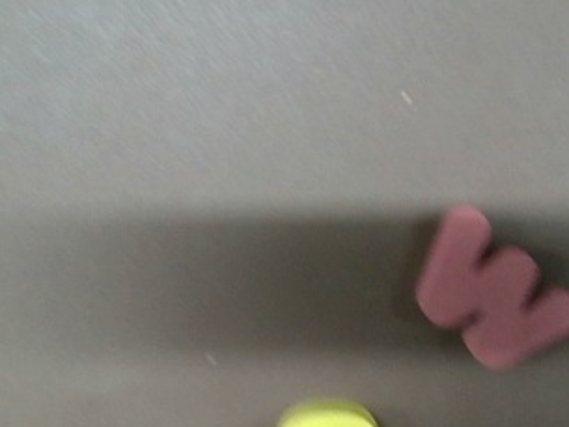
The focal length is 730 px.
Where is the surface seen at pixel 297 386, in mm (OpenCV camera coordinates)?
(3, 39, 162)

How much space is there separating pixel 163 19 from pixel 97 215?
4.4cm

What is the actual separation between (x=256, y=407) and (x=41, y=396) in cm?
4.8

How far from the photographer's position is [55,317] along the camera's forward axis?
16.1 centimetres

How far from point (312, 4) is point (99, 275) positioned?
0.244 feet

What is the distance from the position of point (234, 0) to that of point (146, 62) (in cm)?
2.3

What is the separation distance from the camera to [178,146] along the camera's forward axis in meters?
0.156

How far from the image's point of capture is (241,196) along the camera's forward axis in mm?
157

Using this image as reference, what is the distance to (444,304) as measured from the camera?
151mm

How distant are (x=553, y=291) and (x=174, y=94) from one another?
0.091 m

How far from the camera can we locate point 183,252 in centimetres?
15.9

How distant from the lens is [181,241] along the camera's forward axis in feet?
0.519

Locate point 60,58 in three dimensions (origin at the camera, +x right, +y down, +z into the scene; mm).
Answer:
(-48, -33, 154)

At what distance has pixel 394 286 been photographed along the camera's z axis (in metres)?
0.159

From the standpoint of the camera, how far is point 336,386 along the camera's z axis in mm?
162

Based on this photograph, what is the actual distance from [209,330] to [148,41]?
64 millimetres

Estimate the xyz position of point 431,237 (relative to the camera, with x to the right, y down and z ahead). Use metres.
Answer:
(0.032, 0.005, 0.158)

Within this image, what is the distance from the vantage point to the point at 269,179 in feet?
0.513
